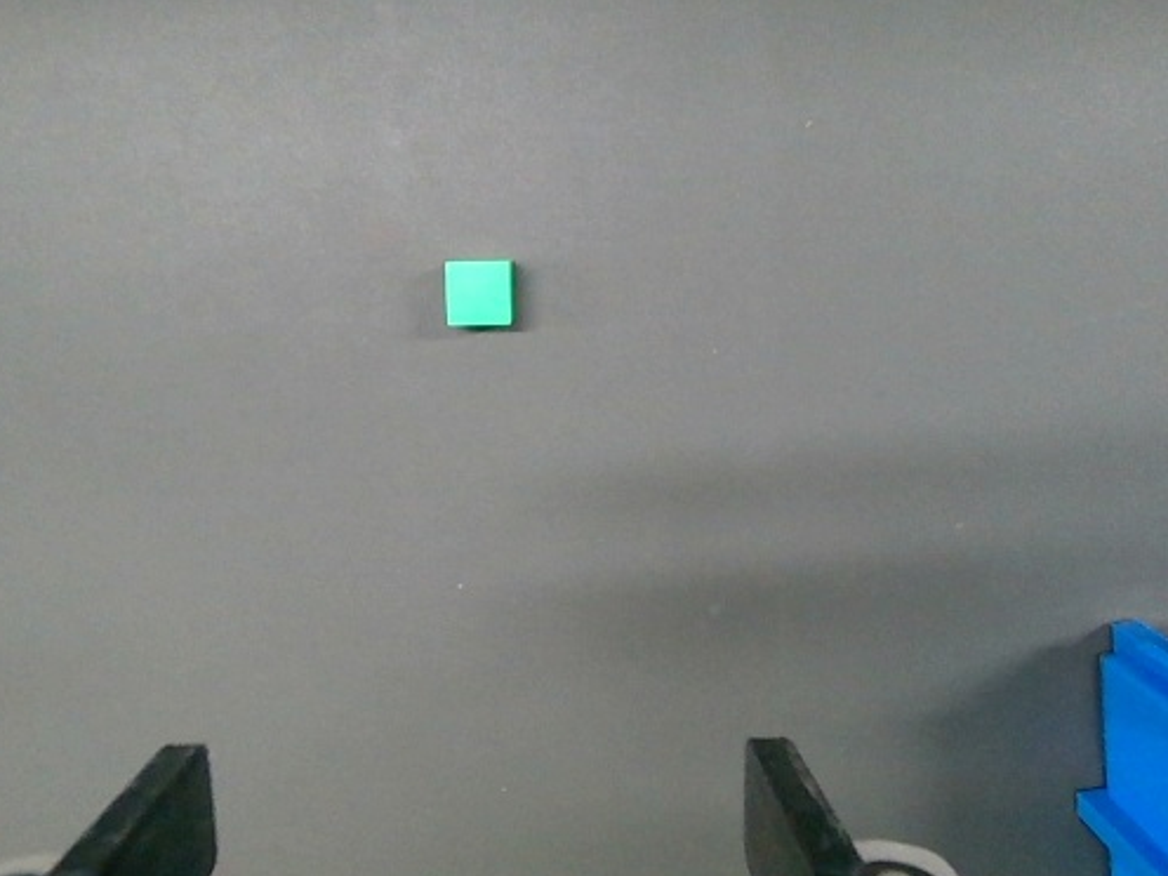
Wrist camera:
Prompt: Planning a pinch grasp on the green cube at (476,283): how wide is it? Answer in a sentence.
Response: I'd estimate 3.7 centimetres.

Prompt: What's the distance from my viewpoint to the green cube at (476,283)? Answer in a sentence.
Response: I'd estimate 51.0 centimetres.

